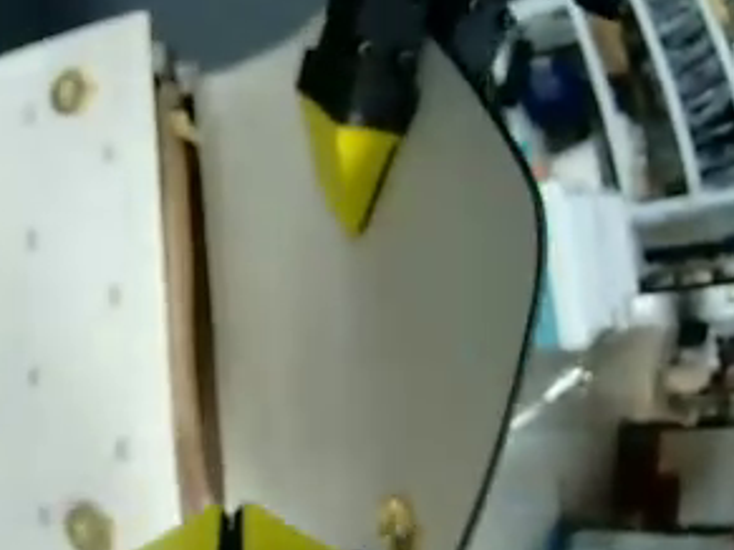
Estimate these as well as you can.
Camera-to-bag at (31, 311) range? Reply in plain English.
I'd say 0.15 m.
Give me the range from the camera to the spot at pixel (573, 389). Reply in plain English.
The spot at pixel (573, 389) sits about 3.66 m away.
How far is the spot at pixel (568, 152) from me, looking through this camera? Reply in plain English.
Maybe 2.69 m.
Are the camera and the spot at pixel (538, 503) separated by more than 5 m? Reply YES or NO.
NO
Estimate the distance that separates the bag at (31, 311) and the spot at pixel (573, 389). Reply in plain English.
roughly 3.96 m
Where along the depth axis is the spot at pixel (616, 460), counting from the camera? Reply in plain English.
4.00 m.
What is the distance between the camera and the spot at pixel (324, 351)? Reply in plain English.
Somewhere near 0.17 m.
